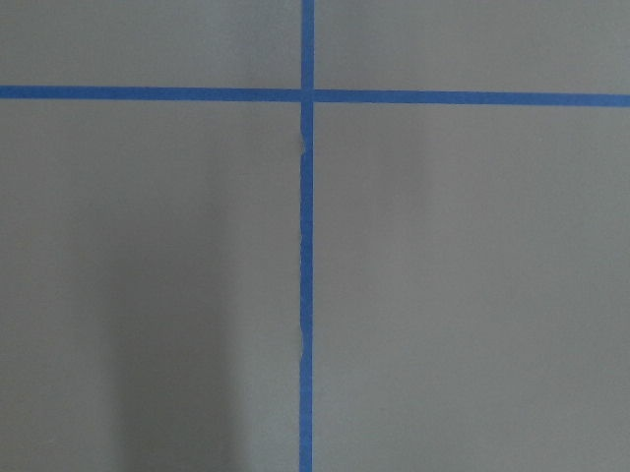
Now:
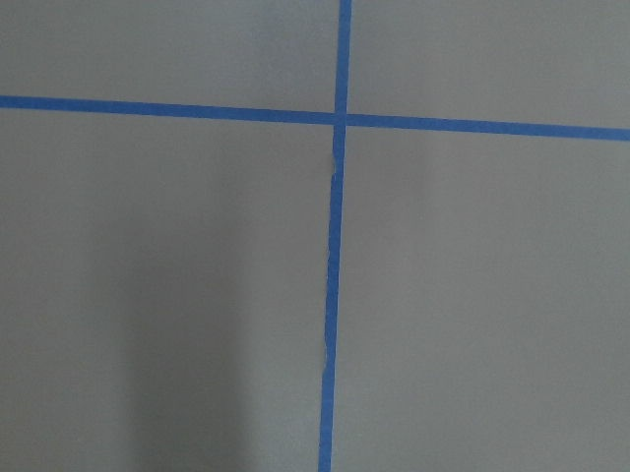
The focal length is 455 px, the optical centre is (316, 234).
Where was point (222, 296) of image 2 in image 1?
[192, 286]
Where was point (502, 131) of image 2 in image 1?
[478, 101]
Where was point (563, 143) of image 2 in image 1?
[543, 111]
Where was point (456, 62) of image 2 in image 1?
[427, 30]
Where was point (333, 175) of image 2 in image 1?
[302, 155]
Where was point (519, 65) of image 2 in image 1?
[494, 31]
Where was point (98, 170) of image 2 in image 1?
[55, 160]
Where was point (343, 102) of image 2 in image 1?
[309, 77]
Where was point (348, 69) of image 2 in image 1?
[314, 42]
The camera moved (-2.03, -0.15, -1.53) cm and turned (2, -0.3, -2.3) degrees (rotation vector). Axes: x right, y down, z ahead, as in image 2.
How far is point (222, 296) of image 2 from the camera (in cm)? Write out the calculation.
Match in image 1: (192, 286)
Lens distortion: small
Corrected for the turn = (192, 286) rotated by (-2, 0.3, 2.3) degrees = (192, 297)
Disparity in x = 192 - 222 = -30 px
Pixels from centre = 192 - 316 = -124 px
Depth = (focal length * move right - pixels from centre * move ahead) / disparity = (455 * (-2.03) - (-124) * (-1.53)) / (-30) = (-923.65 - 189.72) / (-30) = -1113.37 / (-30) = 37.1 cm
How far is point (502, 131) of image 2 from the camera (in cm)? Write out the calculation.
Match in image 1: (478, 101)
Lens distortion: small
Corrected for the turn = (478, 101) rotated by (-2, 0.3, 2.3) degrees = (484, 124)
Disparity in x = 484 - 502 = -18 px
Pixels from centre = 484 - 316 = 168 px
Depth = (focal length * move right - pixels from centre * move ahead) / disparity = (455 * (-2.03) - 168 * (-1.53)) / (-18) = (-923.65 - (-257.04)) / (-18) = -666.61 / (-18) = 37.0 cm
